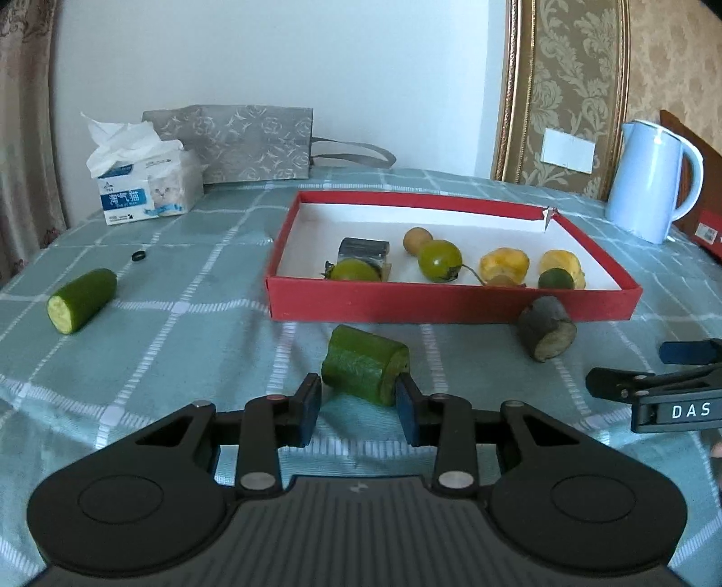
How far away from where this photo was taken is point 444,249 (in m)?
0.26

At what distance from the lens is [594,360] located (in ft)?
0.67

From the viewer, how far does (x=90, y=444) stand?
0.405 feet

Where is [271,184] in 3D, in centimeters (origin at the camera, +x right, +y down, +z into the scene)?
(-13.5, -18.0, 49.2)

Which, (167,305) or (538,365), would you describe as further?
(167,305)

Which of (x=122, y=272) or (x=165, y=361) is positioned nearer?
(x=165, y=361)

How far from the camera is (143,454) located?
2.38 inches

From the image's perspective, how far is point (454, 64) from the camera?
663 mm

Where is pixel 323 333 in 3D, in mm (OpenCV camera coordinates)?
(-23, 21, 217)

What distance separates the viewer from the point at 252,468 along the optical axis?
0.06 m

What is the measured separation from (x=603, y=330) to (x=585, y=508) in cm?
25.2

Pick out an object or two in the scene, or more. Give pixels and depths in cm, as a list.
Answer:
- white grid (181, 361): 18.5 cm
- short green cucumber chunk (363, 370): 14.7 cm
- white floor (470, 257): 31.7 cm
- tissue pack (145, 181): 35.0 cm
- grey patterned bag (244, 140): 47.0 cm

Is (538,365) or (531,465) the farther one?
(538,365)

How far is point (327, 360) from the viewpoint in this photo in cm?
15.5

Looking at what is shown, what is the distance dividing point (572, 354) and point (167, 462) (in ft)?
0.81

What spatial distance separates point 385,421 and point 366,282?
0.278ft

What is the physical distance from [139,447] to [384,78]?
0.85 metres

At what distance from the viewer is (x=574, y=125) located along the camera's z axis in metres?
0.65
